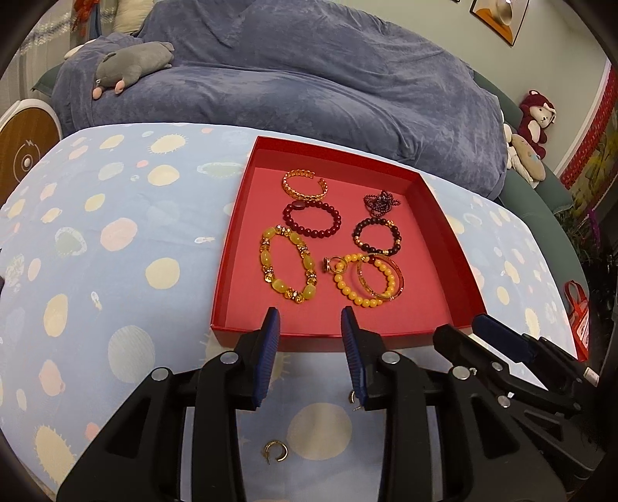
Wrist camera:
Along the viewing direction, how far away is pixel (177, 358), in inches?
5.8 inches
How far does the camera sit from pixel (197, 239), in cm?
21.7 centimetres
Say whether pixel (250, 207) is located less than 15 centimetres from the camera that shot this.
nope
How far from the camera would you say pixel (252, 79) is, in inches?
28.9 inches
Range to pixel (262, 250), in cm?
22.2 centimetres
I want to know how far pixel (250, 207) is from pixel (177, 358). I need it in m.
0.174 metres
